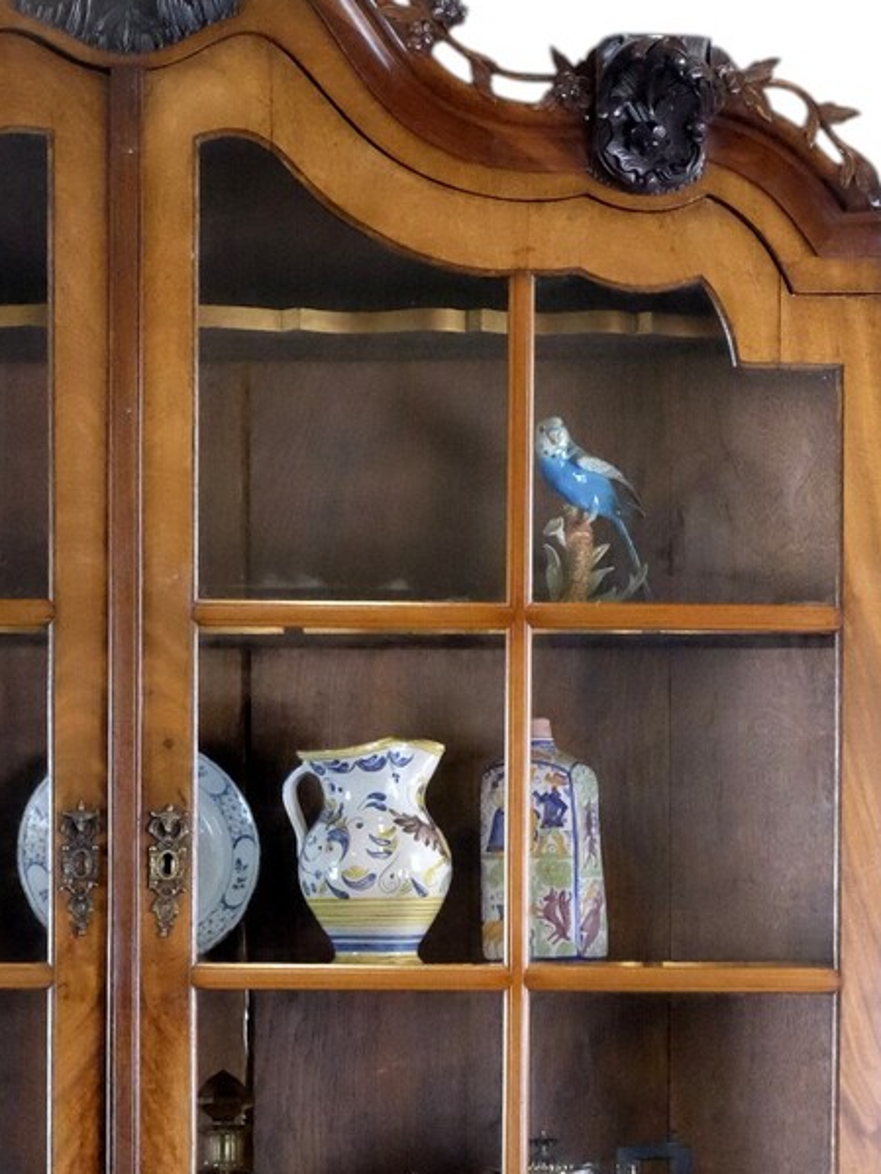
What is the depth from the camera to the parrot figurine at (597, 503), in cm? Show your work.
Opposite edges: (558, 416), (584, 597)
True size across the view ≈ 16.4 cm
Size in pixels = sqrt((584 - 558)^2 + (597 - 416)^2) = 183 px
Focal length ≈ 3760 px
Distance from the camera = focal length * true size / size in pixels = 3760 * 16.4 / 183 = 337.0 cm
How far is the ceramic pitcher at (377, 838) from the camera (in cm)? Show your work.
Opposite edges: (379, 738), (377, 964)
True size across the view ≈ 20.4 cm
Size in pixels = sqrt((379 - 377)^2 + (964 - 738)^2) = 226 px
Distance from the camera = focal length * true size / size in pixels = 3760 * 20.4 / 226 = 339.4 cm
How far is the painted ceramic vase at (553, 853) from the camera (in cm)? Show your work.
Opposite edges: (542, 717), (542, 960)
True size across the view ≈ 22.0 cm
Size in pixels = 960 - 717 = 243 px
Distance from the camera = focal length * true size / size in pixels = 3760 * 22.0 / 243 = 340.4 cm
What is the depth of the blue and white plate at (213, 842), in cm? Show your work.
Opposite edges: (14, 854), (260, 854)
True size across the view ≈ 22.4 cm
Size in pixels = 260 - 14 = 246 px
Distance from the camera = focal length * true size / size in pixels = 3760 * 22.4 / 246 = 342.4 cm
